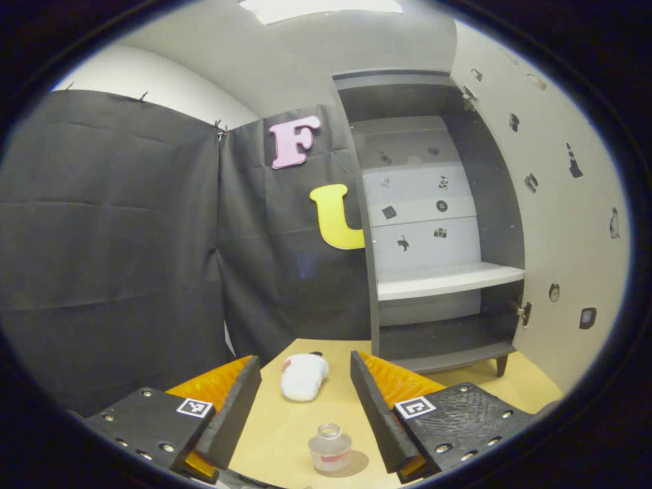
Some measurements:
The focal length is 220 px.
<question>Determine the distance from point (247, 191) to point (371, 181). In millimetres, please.</question>
<answer>706</answer>
<question>In the actual world, point (370, 269) is how far from point (172, 246), in millimetres?</question>
<answer>881</answer>
<question>Tell me the distance between the camera and point (316, 191). In millimetres, please.</question>
<answer>999</answer>
